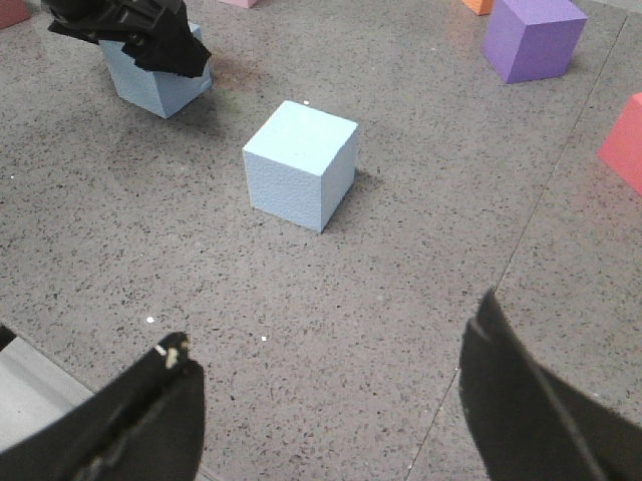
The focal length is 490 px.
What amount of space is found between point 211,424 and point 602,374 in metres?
0.228

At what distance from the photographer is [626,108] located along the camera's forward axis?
37.5 centimetres

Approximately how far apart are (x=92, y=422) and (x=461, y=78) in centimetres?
47.2

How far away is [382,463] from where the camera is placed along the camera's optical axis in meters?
0.261

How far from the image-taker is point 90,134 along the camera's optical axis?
42.5 centimetres

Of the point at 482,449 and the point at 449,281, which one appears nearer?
the point at 482,449

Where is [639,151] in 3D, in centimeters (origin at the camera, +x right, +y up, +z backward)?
(24.1, 5.8, -37.4)

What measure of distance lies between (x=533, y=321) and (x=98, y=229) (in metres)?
0.303

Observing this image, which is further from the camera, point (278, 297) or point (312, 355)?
point (278, 297)

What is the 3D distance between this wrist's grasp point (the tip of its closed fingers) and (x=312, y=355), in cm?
18.8

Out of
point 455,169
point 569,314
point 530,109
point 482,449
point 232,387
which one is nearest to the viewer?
point 482,449

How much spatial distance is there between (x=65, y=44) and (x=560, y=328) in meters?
0.522

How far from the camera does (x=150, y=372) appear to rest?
9.3 centimetres

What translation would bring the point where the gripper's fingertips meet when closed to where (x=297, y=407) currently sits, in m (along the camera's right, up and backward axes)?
(-0.014, -0.069, -0.163)

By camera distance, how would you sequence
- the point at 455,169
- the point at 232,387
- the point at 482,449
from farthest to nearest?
1. the point at 455,169
2. the point at 232,387
3. the point at 482,449

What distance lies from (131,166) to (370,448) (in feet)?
0.916

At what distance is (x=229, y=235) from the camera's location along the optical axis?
356 mm

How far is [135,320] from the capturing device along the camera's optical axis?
0.313m

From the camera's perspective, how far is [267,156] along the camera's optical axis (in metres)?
0.323

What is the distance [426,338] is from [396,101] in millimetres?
238

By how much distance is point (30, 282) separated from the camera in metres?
0.331

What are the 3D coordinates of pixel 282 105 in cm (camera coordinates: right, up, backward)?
(-2.6, 8.9, -35.7)

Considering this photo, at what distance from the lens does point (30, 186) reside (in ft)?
1.266

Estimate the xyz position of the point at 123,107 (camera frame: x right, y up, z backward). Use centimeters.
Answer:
(-17.5, 11.0, -44.9)

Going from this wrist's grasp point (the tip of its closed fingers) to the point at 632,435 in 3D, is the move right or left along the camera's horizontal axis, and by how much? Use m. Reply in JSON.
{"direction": "right", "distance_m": 0.041}

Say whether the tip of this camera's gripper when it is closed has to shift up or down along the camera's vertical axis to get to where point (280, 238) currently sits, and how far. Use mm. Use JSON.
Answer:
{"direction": "up", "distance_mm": 25}
